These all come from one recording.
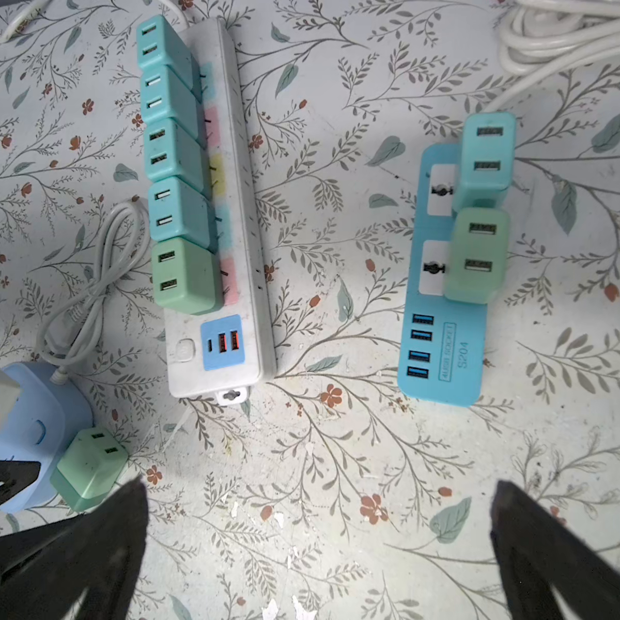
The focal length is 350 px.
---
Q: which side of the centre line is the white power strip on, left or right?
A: Left
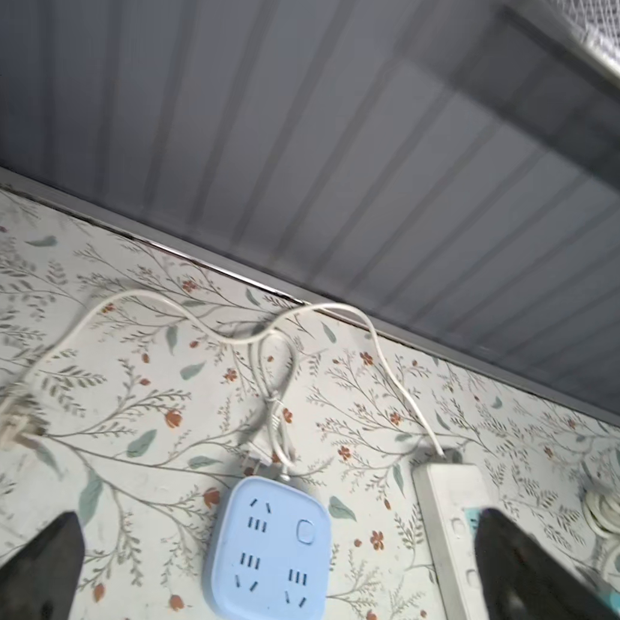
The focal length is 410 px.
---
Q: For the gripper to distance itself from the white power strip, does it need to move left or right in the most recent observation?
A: Left
